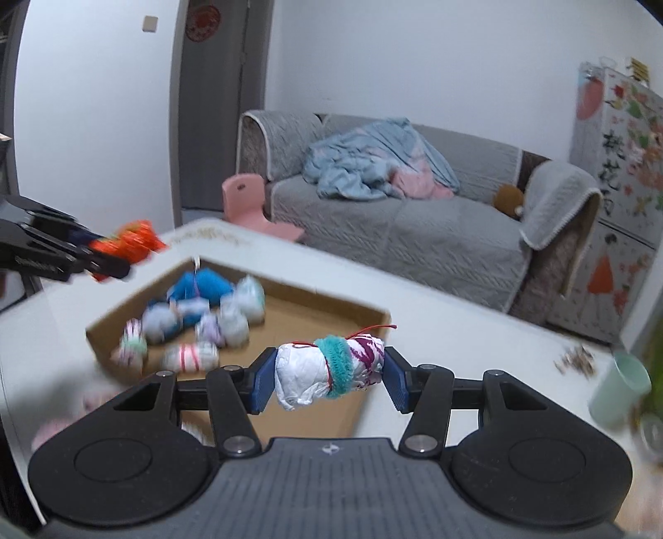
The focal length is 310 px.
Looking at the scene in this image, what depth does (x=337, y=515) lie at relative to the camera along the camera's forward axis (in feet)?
0.122

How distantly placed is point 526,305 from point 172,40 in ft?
6.973

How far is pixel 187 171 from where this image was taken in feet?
7.186

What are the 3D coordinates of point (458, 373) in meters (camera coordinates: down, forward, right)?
(0.116, 0.366, 0.168)

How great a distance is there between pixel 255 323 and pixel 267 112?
4.392ft

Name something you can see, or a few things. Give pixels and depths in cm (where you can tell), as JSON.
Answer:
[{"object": "pink chair", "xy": [249, 203], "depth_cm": 133.1}, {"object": "pale green cup", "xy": [620, 390]}, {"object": "box", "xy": [298, 315], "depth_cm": 43.4}]

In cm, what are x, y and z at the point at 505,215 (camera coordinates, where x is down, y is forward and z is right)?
(-33.2, 129.6, 85.5)

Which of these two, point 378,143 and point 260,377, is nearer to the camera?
point 260,377

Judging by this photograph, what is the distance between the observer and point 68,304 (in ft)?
1.314

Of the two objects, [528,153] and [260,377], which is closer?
[260,377]

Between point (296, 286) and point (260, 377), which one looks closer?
point (260, 377)

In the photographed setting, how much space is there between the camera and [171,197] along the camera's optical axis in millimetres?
1507

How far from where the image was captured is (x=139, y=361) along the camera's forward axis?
30.3 centimetres

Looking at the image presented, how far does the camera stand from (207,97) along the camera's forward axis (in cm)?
185.5

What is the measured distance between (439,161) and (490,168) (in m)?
0.289

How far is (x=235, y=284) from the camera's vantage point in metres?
0.460

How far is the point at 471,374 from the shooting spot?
0.364m

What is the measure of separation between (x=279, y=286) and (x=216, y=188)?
2.125 meters
